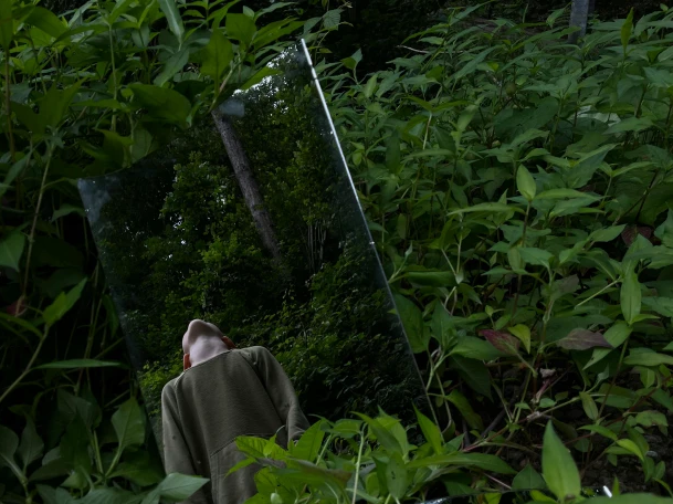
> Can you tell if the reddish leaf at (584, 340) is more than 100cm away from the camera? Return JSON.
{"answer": true}
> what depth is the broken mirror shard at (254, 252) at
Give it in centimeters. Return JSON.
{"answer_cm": 213}
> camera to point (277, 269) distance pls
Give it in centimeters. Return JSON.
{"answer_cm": 213}
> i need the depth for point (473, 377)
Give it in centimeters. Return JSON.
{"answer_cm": 219}
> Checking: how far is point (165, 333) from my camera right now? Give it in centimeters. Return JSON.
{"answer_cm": 208}
